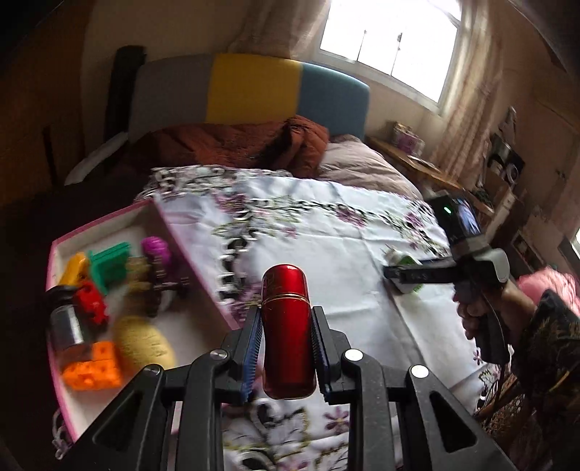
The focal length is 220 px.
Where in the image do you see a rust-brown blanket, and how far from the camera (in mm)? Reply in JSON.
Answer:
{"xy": [236, 145], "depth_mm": 676}

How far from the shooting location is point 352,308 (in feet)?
0.866

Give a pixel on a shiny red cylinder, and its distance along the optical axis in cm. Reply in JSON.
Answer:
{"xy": [286, 326], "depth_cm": 10.0}

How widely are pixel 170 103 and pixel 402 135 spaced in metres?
1.342

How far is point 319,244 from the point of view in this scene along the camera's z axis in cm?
34.4

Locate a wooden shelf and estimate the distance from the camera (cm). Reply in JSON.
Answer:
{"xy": [396, 154], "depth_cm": 101.1}

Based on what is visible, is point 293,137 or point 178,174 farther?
point 293,137

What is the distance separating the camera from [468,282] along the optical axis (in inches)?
6.91

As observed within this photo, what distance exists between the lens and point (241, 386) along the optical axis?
0.207 ft

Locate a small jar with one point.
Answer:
[67,326]

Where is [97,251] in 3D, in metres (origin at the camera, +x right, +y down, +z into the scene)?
(-0.271, -0.003, 0.238)

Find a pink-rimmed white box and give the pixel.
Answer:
(189, 253)

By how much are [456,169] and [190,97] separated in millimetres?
1819

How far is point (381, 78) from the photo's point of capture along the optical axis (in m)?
1.005

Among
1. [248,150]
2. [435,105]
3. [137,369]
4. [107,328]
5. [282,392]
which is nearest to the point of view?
[282,392]

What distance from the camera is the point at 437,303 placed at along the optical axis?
302 millimetres

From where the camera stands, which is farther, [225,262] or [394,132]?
[394,132]

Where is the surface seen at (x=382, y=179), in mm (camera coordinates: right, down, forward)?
(325, -245, 664)

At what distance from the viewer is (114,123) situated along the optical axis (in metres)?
0.698

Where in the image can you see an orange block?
(92, 370)

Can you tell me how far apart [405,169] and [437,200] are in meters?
0.934

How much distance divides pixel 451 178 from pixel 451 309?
50.25 inches

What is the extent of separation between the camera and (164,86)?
652 mm
